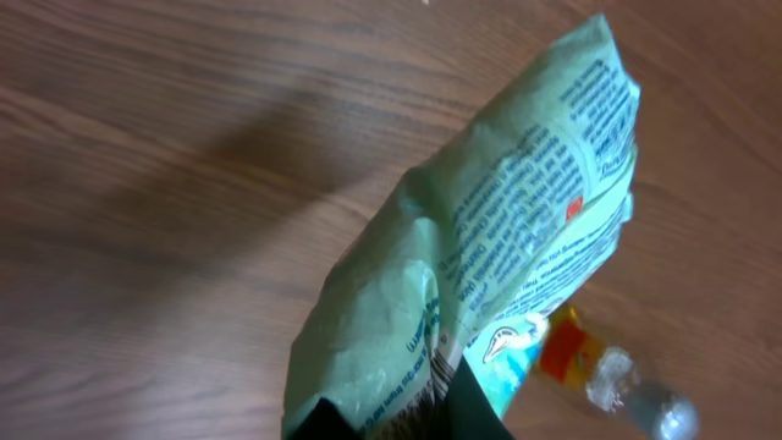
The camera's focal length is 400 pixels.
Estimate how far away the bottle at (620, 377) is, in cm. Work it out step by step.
Real size ≈ 3.9 cm
Edges: (597, 407), (634, 360)
Apparent size = sqrt((634 - 597)^2 + (407 - 360)^2) = 60 px
Distance from the camera = focal length * real size / apparent size = 400 * 3.9 / 60 = 26.0 cm
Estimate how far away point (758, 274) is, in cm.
50.9
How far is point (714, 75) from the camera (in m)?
0.400
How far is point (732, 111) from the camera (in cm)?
42.2
